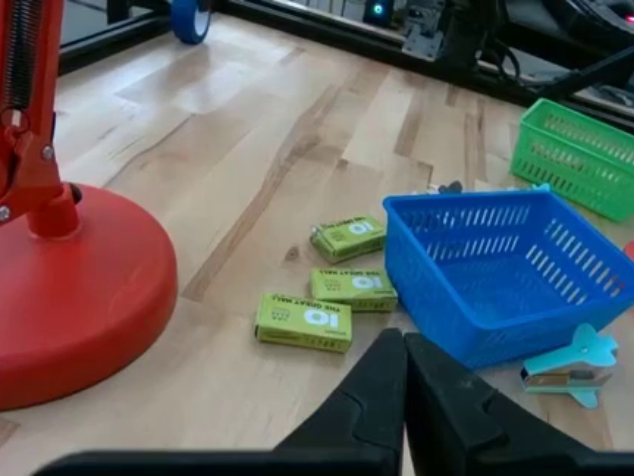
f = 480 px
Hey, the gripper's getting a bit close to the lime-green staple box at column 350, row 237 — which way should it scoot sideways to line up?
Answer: Left
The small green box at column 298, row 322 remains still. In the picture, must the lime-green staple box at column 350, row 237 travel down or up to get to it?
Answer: Down
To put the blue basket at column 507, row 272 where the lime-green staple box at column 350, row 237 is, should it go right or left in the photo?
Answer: Left
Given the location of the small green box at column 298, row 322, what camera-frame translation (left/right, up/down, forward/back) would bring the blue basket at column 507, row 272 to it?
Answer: Left by 163 mm, down by 31 mm and back by 103 mm
